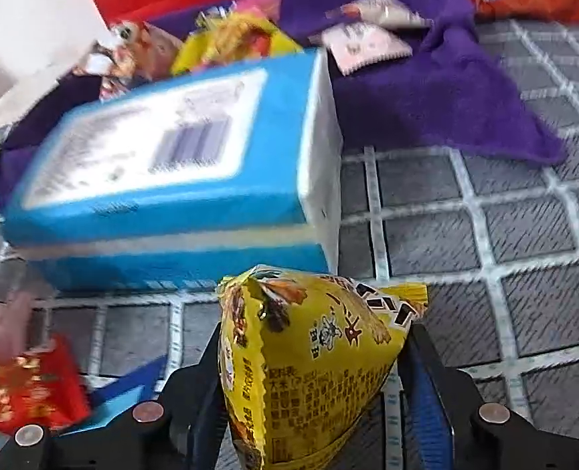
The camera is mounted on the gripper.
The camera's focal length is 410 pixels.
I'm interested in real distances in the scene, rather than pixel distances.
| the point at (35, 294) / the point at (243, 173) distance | 16cm |
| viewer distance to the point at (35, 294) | 20cm |
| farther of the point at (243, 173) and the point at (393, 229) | the point at (393, 229) |
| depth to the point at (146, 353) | 16cm |
